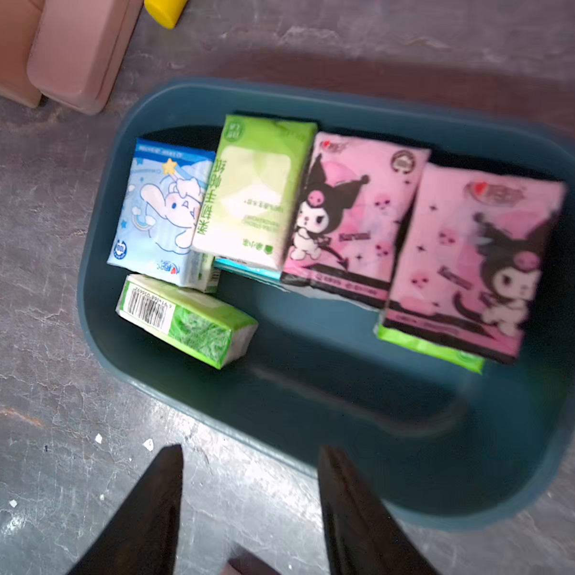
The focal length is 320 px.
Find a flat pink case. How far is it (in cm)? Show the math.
Location: (75, 49)
Opposite edges: (38, 29), (122, 60)
Size in pixels = √((122 - 38)² + (60 - 29)²) = 90 px
Physical size ≈ 7.1 cm
Distance from the camera = focal length × physical size / size in pixels = 320 × 7.1 / 90 = 25.2 cm
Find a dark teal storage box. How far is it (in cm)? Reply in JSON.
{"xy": [414, 447], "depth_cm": 18.1}
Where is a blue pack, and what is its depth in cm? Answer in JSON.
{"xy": [160, 213], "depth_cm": 18.4}
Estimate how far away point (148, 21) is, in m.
0.265
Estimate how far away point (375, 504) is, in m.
0.069
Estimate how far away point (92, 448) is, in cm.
27.0
